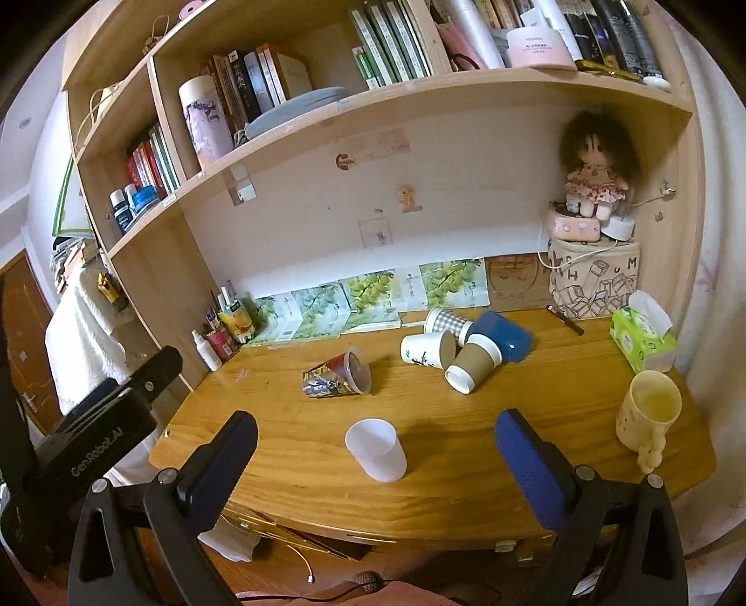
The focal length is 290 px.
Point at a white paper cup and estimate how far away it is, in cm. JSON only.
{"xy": [427, 350], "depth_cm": 48.9}
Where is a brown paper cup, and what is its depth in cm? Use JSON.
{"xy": [473, 366], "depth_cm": 42.8}
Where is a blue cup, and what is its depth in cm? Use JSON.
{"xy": [504, 336], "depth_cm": 45.8}
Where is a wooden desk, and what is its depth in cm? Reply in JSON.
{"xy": [466, 466], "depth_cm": 34.8}
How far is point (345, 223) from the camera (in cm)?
63.1
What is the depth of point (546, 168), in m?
0.453
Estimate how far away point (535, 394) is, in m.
0.402
